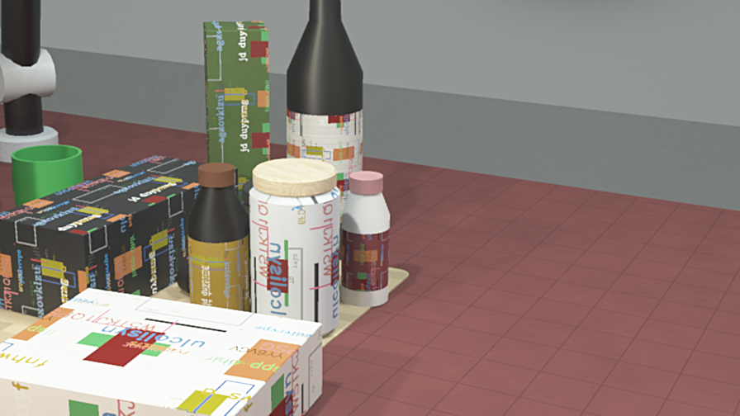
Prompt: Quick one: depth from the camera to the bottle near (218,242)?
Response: 941 mm

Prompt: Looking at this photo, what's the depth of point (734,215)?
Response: 1321 mm

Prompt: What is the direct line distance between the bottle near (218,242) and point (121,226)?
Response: 110 mm

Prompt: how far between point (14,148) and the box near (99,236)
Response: 556 mm

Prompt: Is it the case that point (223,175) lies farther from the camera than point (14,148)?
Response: no

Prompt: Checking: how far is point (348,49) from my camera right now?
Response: 1110 mm

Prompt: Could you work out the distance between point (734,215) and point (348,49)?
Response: 516 mm

